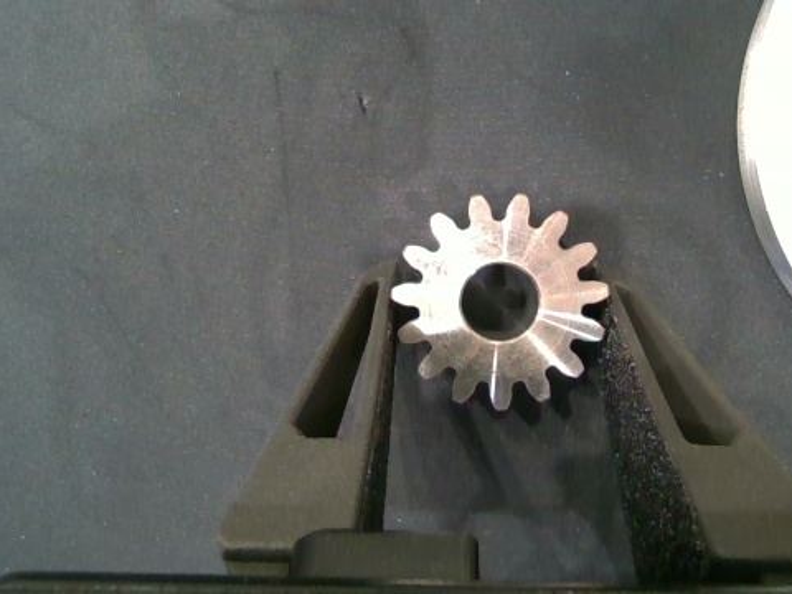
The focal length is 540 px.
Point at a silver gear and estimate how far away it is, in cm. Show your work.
Location: (504, 362)
Opposite edges: (476, 197), (520, 382)
Size in the image = sqrt((520 - 476)^2 + (382 - 197)^2) = 190 px
Real size: about 3.9 cm
Depth = focal length * real size / size in the image = 540 * 3.9 / 190 = 11.1 cm
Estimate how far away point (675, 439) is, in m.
0.077
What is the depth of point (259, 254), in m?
0.129
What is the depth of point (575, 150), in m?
0.125
